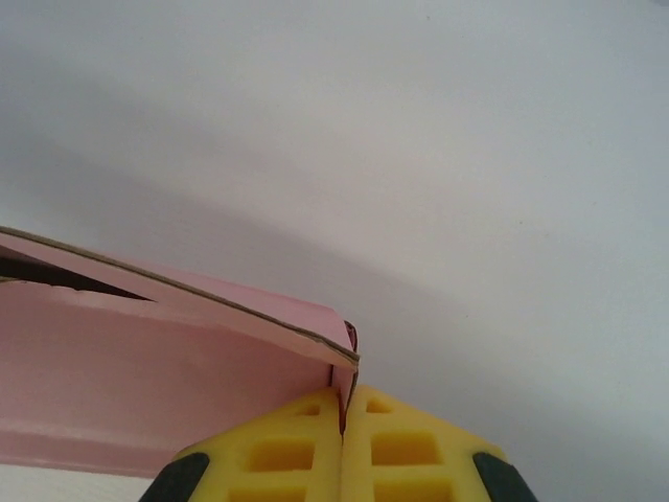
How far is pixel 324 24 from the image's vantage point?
0.299m

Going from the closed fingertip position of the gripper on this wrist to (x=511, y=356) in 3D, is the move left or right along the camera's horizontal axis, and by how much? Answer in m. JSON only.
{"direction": "right", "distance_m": 0.094}

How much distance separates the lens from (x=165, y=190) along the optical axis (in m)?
0.221

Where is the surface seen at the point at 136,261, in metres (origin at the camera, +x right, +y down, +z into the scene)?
(-0.097, 0.005, 0.196)

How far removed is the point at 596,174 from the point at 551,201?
0.167 feet

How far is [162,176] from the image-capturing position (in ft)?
0.735

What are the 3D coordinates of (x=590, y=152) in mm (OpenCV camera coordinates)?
(185, -72, 296)

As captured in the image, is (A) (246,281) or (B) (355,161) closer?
(A) (246,281)

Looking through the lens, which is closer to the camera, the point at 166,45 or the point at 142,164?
the point at 142,164

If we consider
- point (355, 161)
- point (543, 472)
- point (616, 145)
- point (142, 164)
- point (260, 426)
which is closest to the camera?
point (260, 426)

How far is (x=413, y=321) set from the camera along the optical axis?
0.712ft

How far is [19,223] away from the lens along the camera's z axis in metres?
0.199

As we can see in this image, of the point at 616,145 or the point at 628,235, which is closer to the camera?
the point at 628,235

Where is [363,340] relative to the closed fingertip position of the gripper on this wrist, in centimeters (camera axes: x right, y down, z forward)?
(1.3, 1.0, 11.3)

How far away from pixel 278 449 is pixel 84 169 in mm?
207

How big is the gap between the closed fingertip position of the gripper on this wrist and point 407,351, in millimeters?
122

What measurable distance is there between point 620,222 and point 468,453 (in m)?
0.276

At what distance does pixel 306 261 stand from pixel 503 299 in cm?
11.4

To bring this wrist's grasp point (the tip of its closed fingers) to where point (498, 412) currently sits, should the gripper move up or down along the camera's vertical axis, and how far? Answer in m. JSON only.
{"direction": "down", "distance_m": 0.046}

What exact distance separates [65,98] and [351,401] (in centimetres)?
24.9

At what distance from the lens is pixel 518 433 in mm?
203

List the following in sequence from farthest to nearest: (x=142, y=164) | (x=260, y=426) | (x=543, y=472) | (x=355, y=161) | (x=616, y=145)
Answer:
(x=616, y=145)
(x=355, y=161)
(x=142, y=164)
(x=543, y=472)
(x=260, y=426)

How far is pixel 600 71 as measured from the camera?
13.37 inches

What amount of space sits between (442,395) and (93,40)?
0.295 metres

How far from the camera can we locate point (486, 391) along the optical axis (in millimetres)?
209

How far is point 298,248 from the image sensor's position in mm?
222

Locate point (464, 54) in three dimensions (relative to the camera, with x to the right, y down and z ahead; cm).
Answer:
(9.9, -15.2, 31.5)
